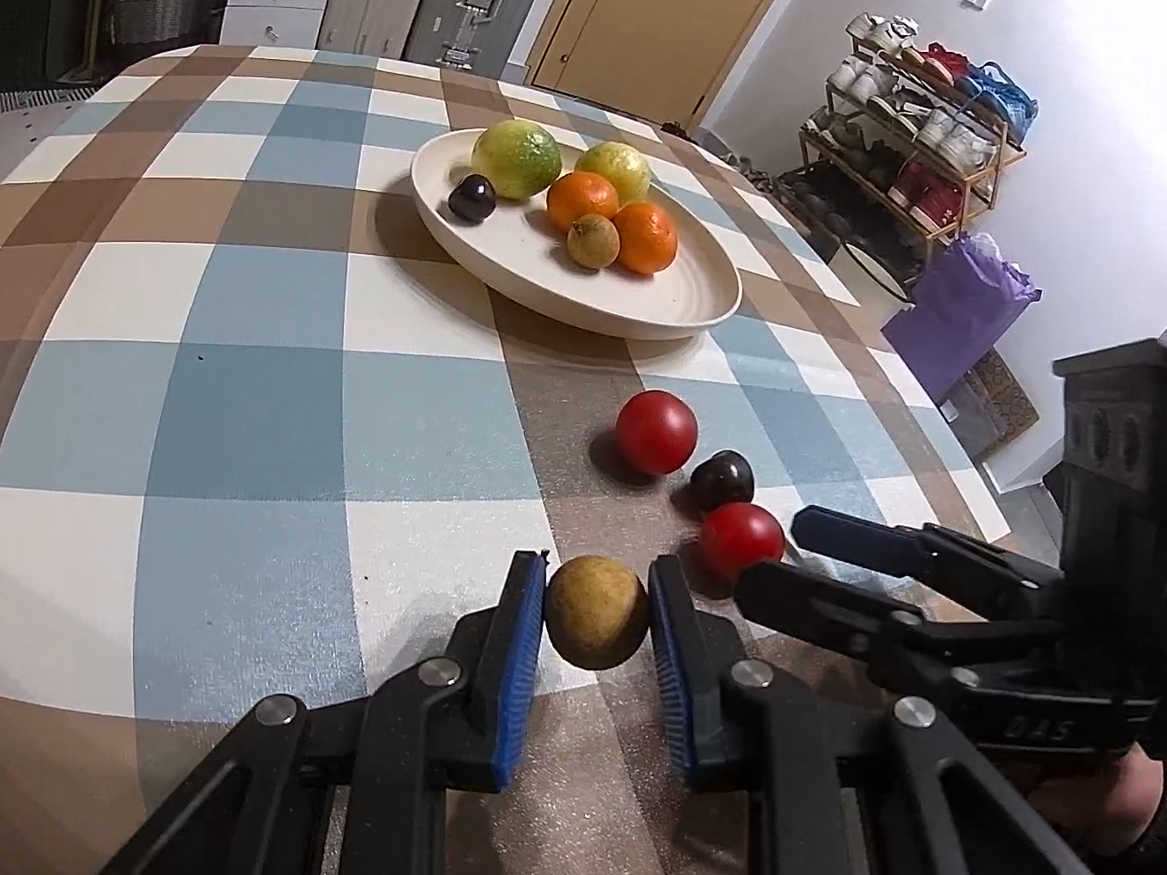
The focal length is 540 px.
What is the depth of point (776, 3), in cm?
237.5
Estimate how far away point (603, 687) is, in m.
0.17
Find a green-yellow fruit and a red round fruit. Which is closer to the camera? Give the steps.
Green-yellow fruit: at (521, 158), depth ≈ 31.4 cm
Red round fruit: at (657, 432), depth ≈ 22.2 cm
Compare the depths: 22.2 < 31.4
Answer: red round fruit
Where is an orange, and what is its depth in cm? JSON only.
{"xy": [579, 193], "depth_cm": 32.3}
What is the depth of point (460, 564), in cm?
17.6
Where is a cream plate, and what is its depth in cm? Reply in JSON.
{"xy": [515, 229], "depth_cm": 32.5}
